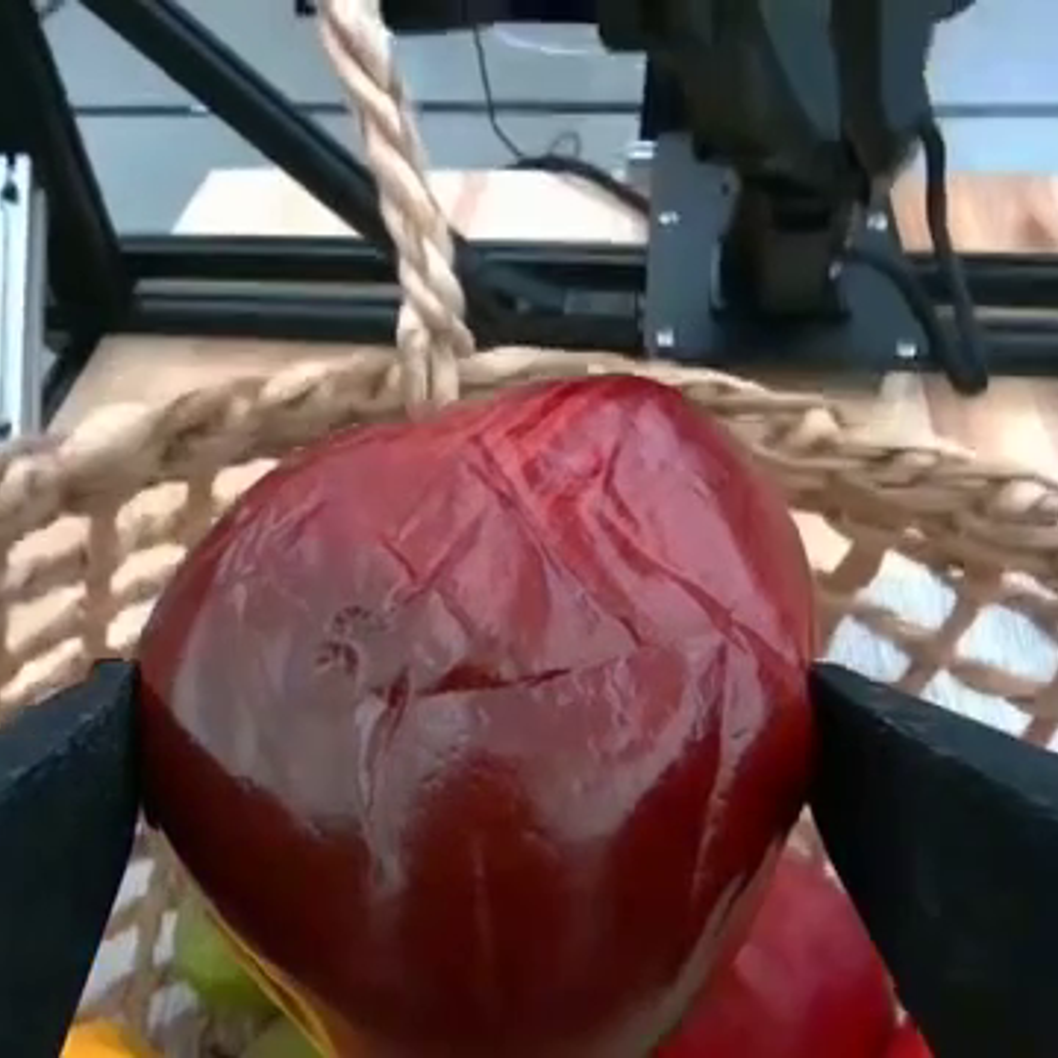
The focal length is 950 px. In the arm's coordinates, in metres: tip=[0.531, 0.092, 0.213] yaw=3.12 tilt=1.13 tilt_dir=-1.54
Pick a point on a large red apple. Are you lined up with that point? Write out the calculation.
Large red apple: at (474, 650)
Spot straight below the gripper: (489, 698)
Gap right in the image ≈ -0.001 m
Gap up in the image ≈ -0.010 m (measured in the arm's xy plane; from this camera angle, the point appears above the landing spot)
Image right, in the arm's axes = (cos(yaw), sin(yaw)) = (cos(3.12), sin(3.12)) = (-1.000, 0.022)
Image up, in the arm's axes = (-sin(yaw), cos(yaw)) = (-0.022, -1.000)
Move = gap right * image right + gap up * image up = -0.001 * (-1.000, 0.022) + (-0.010) * (-0.022, -1.000) = (0.001, 0.010) m
Goal = tip + move = (0.531, 0.092) + (0.001, 0.010) = (0.532, 0.102) m
Length of the move = sqrt(0.001^2 + 0.010^2) = 0.010 m
Lined up (within 0.02 m)? 0.010 < 0.02, so yes
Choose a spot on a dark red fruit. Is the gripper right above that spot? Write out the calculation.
Dark red fruit: at (794, 1003)
Spot straight below the gripper: (489, 698)
Gap right in the image ≈ 0.060 m
Gap up in the image ≈ 0.005 m (measured in the arm's xy plane; from this camera angle, the point appears below the landing spot)
Image right, in the arm's axes = (cos(yaw), sin(yaw)) = (cos(3.12), sin(3.12)) = (-1.000, 0.022)
Image up, in the arm's axes = (-sin(yaw), cos(yaw)) = (-0.022, -1.000)
Move = gap right * image right + gap up * image up = 0.060 * (-1.000, 0.022) + 0.005 * (-0.022, -1.000) = (-0.060, -0.004) m
Goal = tip + move = (0.531, 0.092) + (-0.060, -0.004) = (0.471, 0.088) m
Length of the move = sqrt((-0.060)^2 + (-0.004)^2) = 0.060 m
Lined up (within 0.02 m)? 0.060 >= 0.02, so no
